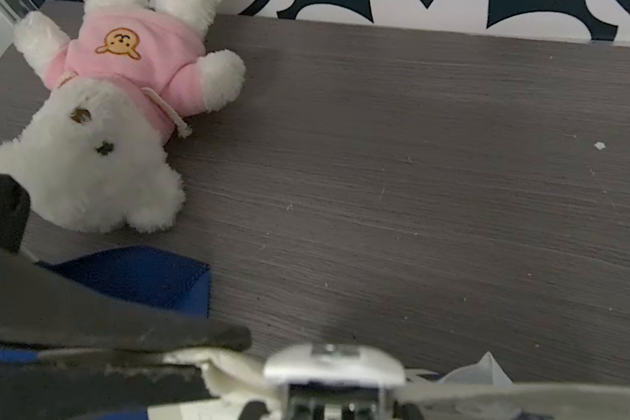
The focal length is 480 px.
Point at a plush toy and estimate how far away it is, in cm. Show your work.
Position in the image: (133, 78)
Endpoints: (25, 57), (239, 90)
Apparent size = √((239 − 25)² + (90 − 57)²) = 217 px
Real size ≈ 20.0 cm
Distance = focal length × real size / apparent size = 480 × 20.0 / 217 = 44.2 cm
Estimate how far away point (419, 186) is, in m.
0.411
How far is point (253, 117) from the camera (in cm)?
49.1
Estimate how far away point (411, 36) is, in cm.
50.7
